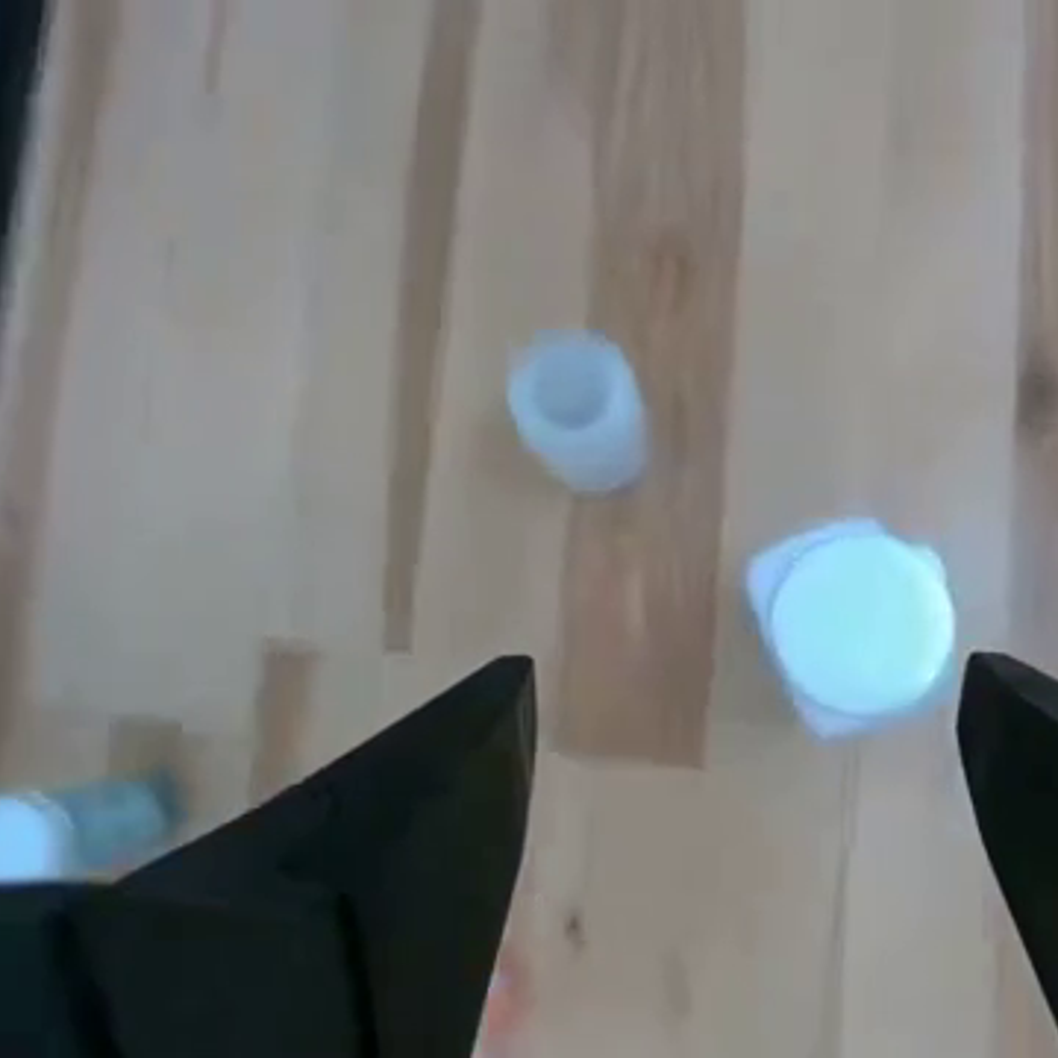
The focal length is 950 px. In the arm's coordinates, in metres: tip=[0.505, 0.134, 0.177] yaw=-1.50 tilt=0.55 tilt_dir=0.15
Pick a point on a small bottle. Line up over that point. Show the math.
Small bottle: at (577, 409)
Going straight down, the gripper lands at: (725, 711)
Gap right in the picture ≈ -0.036 m
Gap up in the picture ≈ 0.073 m
Picture right, in the arm's axes = (cos(yaw), sin(yaw)) = (cos(-1.50), sin(-1.50)) = (0.071, -0.997)
Picture up, in the arm's axes = (-sin(yaw), cos(yaw)) = (0.997, 0.071)
Move = gap right × picture right + gap up × picture up = -0.036 × (0.071, -0.997) + 0.073 × (0.997, 0.071) = (0.070, 0.041) m
Goal = tip + move = (0.505, 0.134) + (0.070, 0.041) = (0.575, 0.175) m
Length of the move = √(0.070² + 0.041²) = 0.081 m
Already lined up (within 0.02 m)? 0.081 ≥ 0.02, so no
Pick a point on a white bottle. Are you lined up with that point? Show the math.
White bottle: at (844, 586)
Going straight down, the gripper lands at: (725, 711)
Gap right in the picture ≈ 0.024 m
Gap up in the picture ≈ 0.026 m
Picture right, in the arm's axes = (cos(yaw), sin(yaw)) = (cos(-1.50), sin(-1.50)) = (0.071, -0.997)
Picture up, in the arm's axes = (-sin(yaw), cos(yaw)) = (0.997, 0.071)
Move = gap right × picture right + gap up × picture up = 0.024 × (0.071, -0.997) + 0.026 × (0.997, 0.071) = (0.028, -0.022) m
Goal = tip + move = (0.505, 0.134) + (0.028, -0.022) = (0.533, 0.112) m
Length of the move = √(0.028² + (-0.022)²) = 0.036 m
Lined up (within 0.02 m)? 0.036 ≥ 0.02, so no
